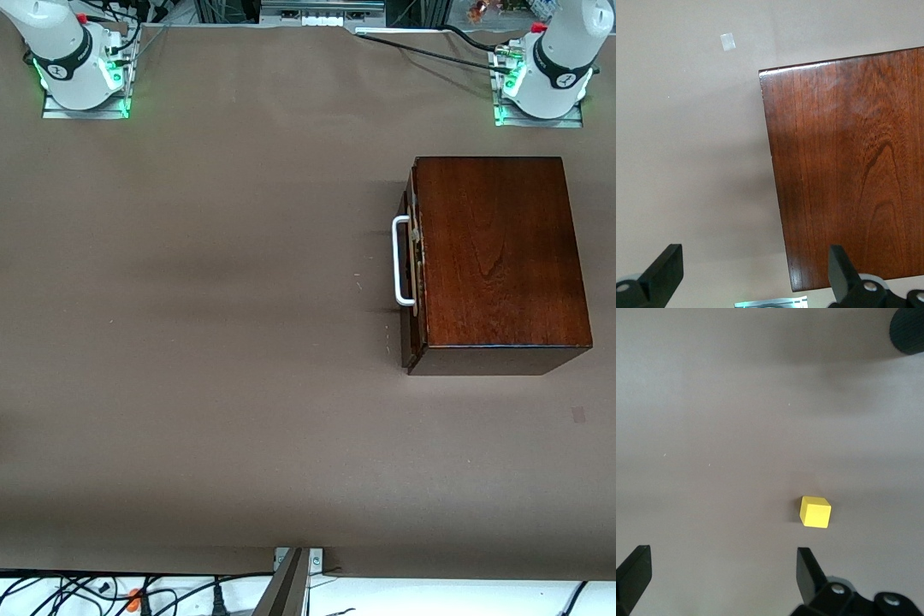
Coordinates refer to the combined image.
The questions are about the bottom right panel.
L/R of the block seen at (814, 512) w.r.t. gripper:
right
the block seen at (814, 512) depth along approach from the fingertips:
0.334 meters
